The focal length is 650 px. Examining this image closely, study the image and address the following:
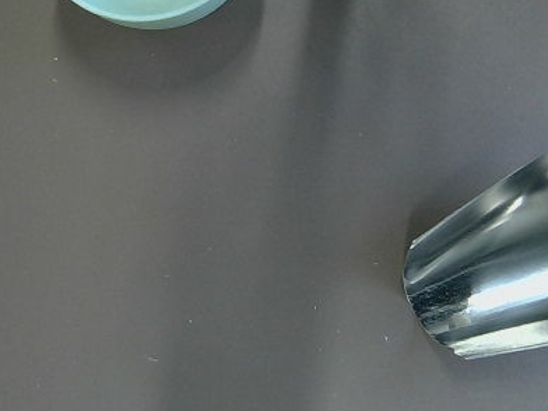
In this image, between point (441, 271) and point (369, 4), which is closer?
point (441, 271)

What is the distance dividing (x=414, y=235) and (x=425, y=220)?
0.011 meters

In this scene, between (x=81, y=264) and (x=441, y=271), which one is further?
(x=81, y=264)

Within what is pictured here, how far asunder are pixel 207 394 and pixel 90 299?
92 mm

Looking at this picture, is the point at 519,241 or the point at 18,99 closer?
the point at 519,241

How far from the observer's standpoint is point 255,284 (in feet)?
1.263

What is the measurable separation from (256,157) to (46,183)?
0.134m

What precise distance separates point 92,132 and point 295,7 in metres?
0.150

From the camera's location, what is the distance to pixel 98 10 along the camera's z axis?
36.0 cm

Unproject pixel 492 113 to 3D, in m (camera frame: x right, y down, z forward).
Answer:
(0.129, -0.054, 0.385)

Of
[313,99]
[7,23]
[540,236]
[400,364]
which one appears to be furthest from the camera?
[7,23]

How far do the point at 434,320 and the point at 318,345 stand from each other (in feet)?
0.221

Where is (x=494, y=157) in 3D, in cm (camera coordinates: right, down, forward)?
(12.9, -2.8, 38.2)

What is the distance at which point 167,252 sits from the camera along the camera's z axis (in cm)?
39.3

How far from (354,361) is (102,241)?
168 mm

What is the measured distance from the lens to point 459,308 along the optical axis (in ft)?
1.168

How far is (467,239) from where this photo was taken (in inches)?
13.85

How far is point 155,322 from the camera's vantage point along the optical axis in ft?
1.272

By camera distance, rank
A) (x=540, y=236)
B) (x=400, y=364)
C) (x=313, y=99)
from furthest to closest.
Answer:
(x=313, y=99) > (x=400, y=364) > (x=540, y=236)

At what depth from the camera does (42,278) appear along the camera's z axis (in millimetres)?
398

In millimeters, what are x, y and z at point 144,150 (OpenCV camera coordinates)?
(-81, -35, 403)

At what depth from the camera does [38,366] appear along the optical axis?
0.391m

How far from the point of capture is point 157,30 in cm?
41.3
